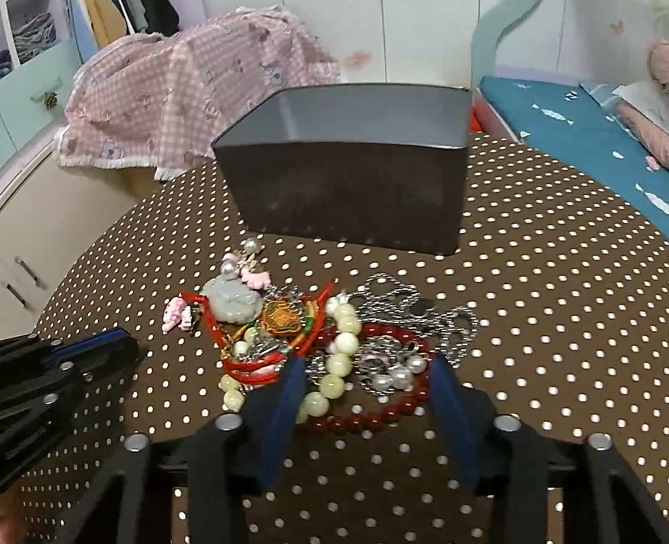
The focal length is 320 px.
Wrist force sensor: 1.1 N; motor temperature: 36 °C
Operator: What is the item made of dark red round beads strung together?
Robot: It is a beaded string, like a necklace or bracelet.
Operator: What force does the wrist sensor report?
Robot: The wrist sensor reports a force of 1.1 N.
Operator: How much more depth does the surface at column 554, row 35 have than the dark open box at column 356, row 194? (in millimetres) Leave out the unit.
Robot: 709
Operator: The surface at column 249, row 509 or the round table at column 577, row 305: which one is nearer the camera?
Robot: surface at column 249, row 509
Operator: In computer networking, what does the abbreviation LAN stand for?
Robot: LAN stands for local area network.
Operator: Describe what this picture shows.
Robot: A robot gripper reaches toward a tangled pile of beaded and chain jewelry beside an open bin on a polka-dot surface, with a bed and cabinets in the background.
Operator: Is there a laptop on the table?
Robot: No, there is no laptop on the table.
